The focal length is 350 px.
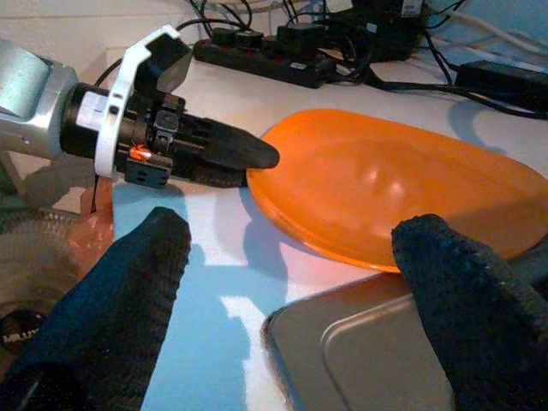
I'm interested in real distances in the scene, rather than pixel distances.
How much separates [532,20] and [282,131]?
0.400 m

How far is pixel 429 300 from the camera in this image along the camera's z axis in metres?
0.082

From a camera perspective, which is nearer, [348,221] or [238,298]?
[238,298]

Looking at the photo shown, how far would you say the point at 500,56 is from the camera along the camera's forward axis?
0.486 meters

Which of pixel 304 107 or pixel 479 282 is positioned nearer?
pixel 479 282

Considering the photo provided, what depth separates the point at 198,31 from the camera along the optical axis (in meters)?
0.645

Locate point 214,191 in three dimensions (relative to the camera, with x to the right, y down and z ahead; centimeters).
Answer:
(-4.4, -0.6, 27.1)

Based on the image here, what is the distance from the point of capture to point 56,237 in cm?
68.8

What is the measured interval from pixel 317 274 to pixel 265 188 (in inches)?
2.98

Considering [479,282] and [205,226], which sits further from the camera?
[205,226]

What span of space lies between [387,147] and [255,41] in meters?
0.336

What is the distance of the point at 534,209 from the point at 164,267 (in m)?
0.266

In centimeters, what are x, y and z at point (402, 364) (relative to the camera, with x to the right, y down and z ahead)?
(6.3, 7.9, 16.1)

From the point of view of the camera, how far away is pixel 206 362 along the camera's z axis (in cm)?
16.4

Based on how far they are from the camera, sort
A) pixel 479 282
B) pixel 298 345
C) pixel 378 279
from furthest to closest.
pixel 378 279 > pixel 298 345 > pixel 479 282

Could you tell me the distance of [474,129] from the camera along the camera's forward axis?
38.0 centimetres

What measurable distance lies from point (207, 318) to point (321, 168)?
0.509 feet

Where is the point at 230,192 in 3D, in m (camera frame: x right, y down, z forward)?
(-0.031, -0.005, 0.271)

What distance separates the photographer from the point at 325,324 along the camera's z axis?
0.577 feet

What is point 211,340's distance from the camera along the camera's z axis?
0.173 metres

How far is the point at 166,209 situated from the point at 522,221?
0.240m

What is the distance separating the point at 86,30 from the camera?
60.0cm

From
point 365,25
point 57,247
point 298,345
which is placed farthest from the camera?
point 57,247
